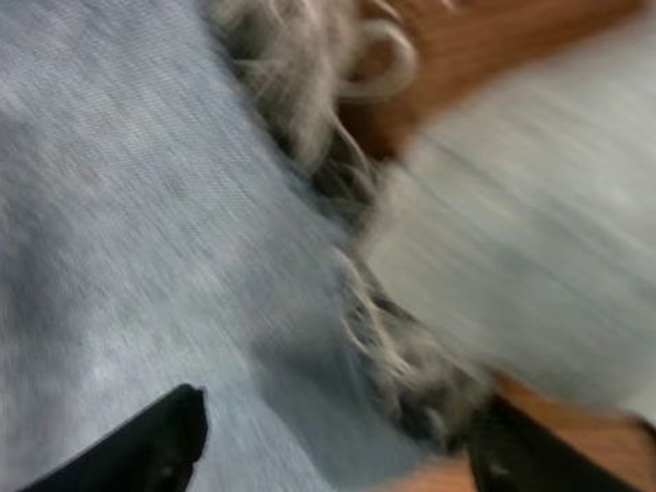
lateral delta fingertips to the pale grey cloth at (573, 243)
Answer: right by 3.2 cm
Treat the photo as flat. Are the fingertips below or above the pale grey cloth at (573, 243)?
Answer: below
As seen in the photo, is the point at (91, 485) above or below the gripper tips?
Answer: below
